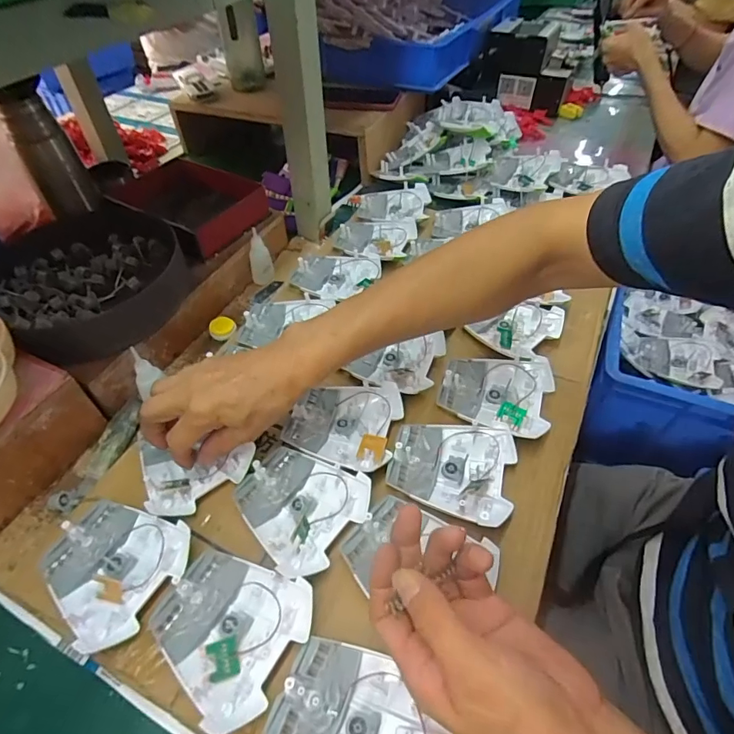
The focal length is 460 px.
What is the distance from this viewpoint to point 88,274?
51.6 centimetres

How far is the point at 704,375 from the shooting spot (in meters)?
0.69

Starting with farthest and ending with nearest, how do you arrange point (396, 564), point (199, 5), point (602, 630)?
point (602, 630)
point (199, 5)
point (396, 564)

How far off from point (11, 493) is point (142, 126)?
900 mm

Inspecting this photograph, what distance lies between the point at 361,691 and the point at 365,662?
0.02 meters

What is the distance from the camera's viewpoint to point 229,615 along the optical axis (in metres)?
0.35

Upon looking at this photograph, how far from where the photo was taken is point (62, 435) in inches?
16.74

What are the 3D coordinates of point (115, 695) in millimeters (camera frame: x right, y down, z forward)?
(-183, 237, 333)

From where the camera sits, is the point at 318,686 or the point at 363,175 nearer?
the point at 318,686

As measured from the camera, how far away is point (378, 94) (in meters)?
0.81

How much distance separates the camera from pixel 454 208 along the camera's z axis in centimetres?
71.9

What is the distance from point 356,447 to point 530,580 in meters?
0.18

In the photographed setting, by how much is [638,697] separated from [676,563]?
12.1cm

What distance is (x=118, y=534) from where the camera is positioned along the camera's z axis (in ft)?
1.29

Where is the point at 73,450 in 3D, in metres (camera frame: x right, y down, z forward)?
(-0.289, 0.081, 0.442)

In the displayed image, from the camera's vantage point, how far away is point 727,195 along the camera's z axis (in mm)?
258

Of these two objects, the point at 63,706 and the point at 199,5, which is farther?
the point at 199,5

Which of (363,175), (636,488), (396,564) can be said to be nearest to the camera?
(396,564)

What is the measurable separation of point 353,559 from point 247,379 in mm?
172

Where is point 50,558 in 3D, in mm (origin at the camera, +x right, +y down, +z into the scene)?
(-261, 157, 373)

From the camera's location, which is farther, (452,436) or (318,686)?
(452,436)

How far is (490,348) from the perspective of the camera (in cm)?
51.9

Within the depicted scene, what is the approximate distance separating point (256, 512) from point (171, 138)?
0.86m
